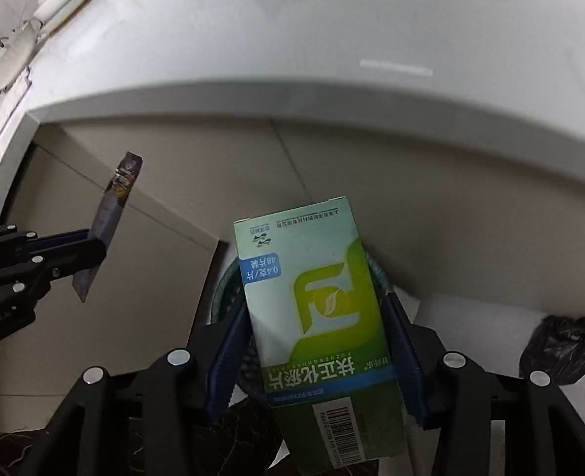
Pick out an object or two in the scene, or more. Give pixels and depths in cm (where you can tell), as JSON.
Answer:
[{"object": "black bag", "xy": [564, 348], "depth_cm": 56.5}, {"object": "basket", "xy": [227, 293]}, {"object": "sachet", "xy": [111, 210], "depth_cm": 16.5}]

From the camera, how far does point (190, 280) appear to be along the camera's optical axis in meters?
0.893

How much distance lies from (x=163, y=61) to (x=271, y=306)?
0.672 feet

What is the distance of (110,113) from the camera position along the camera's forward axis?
24.4cm

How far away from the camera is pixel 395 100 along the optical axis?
0.454 ft

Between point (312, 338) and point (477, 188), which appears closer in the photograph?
point (312, 338)

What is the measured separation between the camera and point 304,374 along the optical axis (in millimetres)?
100

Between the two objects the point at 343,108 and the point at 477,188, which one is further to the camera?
the point at 477,188

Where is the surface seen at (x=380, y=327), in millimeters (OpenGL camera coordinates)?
(31, -32, -101)

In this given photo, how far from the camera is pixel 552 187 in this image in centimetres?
16.4

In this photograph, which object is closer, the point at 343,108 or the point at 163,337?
the point at 343,108

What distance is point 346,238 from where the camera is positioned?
112mm

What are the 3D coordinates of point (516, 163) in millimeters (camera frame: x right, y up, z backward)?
(153, 50, -162)

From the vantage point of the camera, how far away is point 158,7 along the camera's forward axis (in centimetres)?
24.6

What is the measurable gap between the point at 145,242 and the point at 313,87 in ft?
2.147

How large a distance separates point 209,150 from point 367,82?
0.743 feet

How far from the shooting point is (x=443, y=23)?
137 mm

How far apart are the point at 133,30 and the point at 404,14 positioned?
0.279 m
